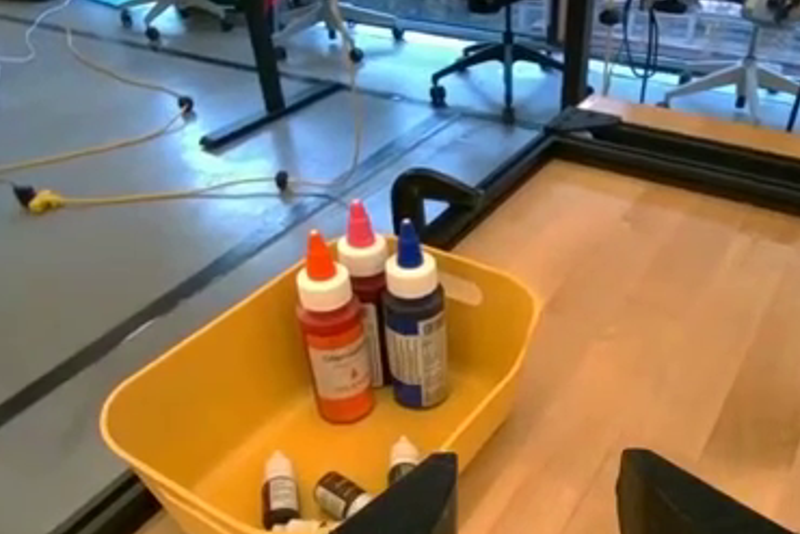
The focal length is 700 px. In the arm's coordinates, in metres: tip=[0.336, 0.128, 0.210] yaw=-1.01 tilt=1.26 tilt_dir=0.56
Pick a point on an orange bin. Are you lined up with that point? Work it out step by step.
Orange bin: pixel (217, 433)
Where the gripper would land if it went straight down: below the image
Offset right in the image ≈ -0.158 m
Offset up in the image ≈ 0.205 m
Image right, in the arm's axes = (cos(yaw), sin(yaw)) = (cos(-1.01), sin(-1.01)) = (0.532, -0.847)
Image up, in the arm's axes = (-sin(yaw), cos(yaw)) = (0.847, 0.532)
Move = offset right × image right + offset up × image up = -0.158 × (0.532, -0.847) + 0.205 × (0.847, 0.532) = (0.090, 0.243) m
Goal = tip + move = (0.336, 0.128) + (0.090, 0.243) = (0.426, 0.371) m
Distance to move = √(0.090² + 0.243²) = 0.259 m
Lined up (within 0.02 m)? 0.259 ≥ 0.02, so no
